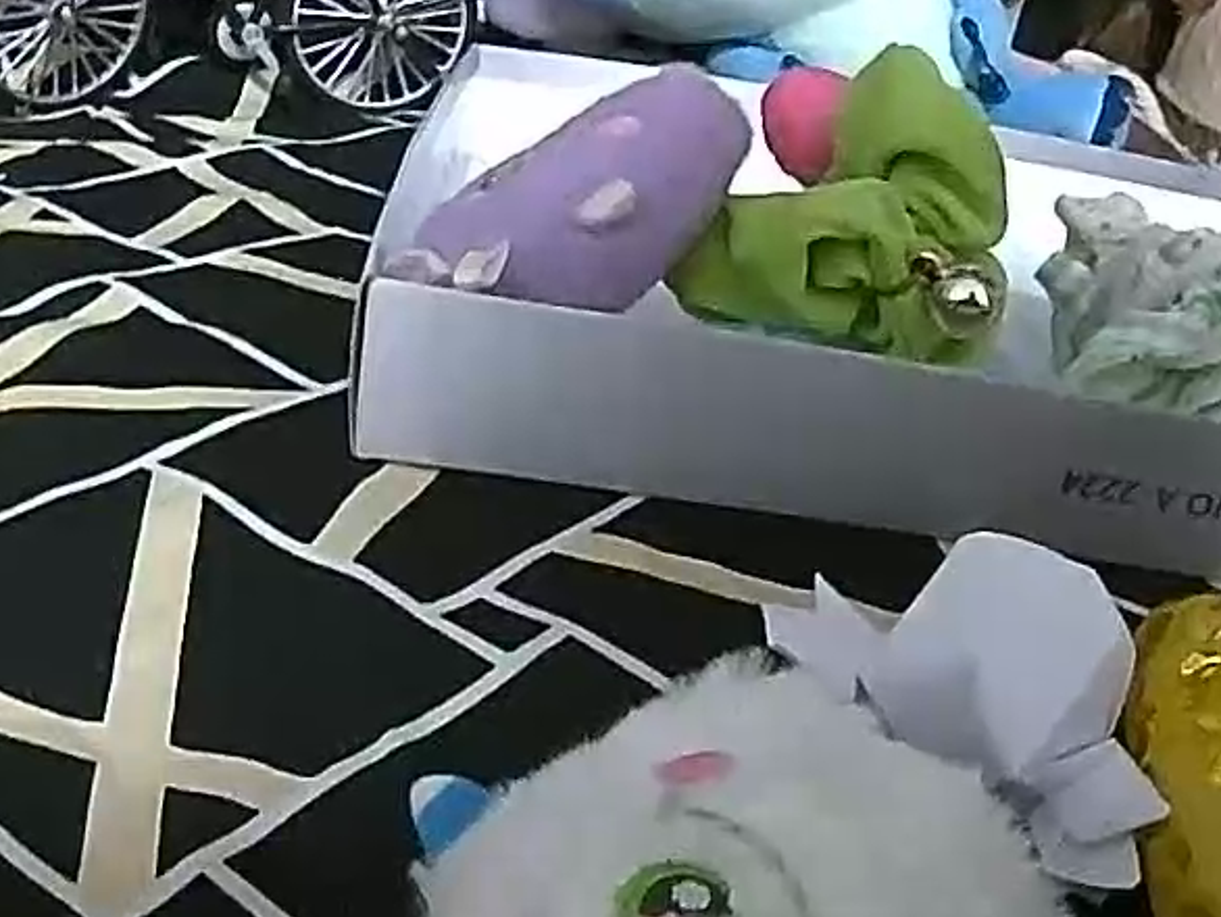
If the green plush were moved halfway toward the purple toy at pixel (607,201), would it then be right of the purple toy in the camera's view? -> yes
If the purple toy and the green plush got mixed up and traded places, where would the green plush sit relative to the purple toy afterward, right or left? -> left
